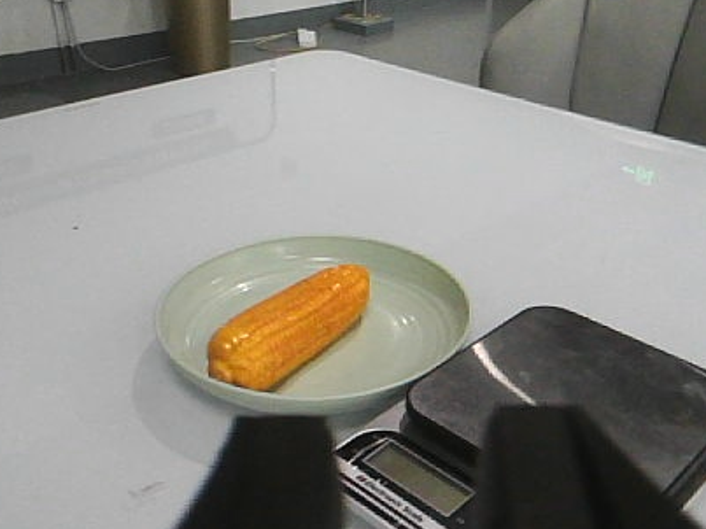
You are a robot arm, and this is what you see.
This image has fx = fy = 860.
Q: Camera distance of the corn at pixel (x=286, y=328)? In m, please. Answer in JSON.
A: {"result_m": 0.497}
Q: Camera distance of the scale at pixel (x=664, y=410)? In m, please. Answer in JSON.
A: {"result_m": 0.442}
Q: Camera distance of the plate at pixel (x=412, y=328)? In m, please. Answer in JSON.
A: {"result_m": 0.562}
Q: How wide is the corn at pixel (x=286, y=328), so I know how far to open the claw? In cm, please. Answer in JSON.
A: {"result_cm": 4.4}
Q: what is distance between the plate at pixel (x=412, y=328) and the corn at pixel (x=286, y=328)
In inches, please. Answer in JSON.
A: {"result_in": 3.9}
